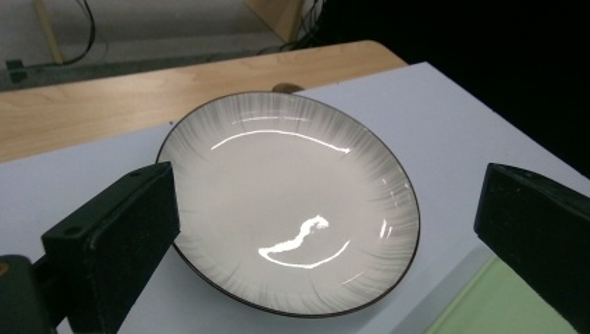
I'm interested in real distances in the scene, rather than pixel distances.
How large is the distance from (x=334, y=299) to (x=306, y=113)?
0.156m

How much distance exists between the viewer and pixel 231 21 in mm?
1894

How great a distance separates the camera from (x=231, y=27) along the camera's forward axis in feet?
6.057

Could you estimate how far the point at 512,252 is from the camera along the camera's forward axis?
80 millimetres

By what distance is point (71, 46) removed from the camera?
4.276 ft

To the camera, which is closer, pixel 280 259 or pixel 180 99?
pixel 280 259

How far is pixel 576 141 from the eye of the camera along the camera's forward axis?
1.842 feet

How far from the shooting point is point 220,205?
215mm

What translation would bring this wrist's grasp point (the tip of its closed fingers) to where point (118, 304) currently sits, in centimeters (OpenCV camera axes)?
(-4.7, 2.2, -5.0)

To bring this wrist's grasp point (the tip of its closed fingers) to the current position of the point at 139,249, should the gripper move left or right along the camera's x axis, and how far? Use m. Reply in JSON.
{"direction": "left", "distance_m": 0.046}

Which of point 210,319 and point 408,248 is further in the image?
point 408,248

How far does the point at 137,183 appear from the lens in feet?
0.243

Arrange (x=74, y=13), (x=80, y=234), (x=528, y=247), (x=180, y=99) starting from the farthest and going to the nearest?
1. (x=74, y=13)
2. (x=180, y=99)
3. (x=528, y=247)
4. (x=80, y=234)

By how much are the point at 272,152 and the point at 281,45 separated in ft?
5.743

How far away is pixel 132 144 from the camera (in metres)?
0.229

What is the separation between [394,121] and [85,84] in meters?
0.320

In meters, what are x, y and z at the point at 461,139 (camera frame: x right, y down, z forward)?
(0.197, -0.033, 0.357)

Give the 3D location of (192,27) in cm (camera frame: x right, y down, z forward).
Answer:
(-59.3, -81.1, 173.8)

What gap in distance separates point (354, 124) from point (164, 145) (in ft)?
0.506

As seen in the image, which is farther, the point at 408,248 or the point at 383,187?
the point at 383,187

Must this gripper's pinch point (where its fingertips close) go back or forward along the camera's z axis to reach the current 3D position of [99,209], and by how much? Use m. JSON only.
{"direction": "back", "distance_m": 0.052}

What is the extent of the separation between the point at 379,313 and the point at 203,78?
0.945 feet

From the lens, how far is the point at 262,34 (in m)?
1.895

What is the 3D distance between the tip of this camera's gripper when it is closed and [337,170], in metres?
0.153

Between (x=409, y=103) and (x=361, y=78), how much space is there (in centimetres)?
6.9

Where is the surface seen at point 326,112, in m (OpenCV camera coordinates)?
(0.028, -0.049, 0.268)

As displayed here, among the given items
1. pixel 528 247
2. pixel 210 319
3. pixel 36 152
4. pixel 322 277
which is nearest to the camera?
pixel 528 247
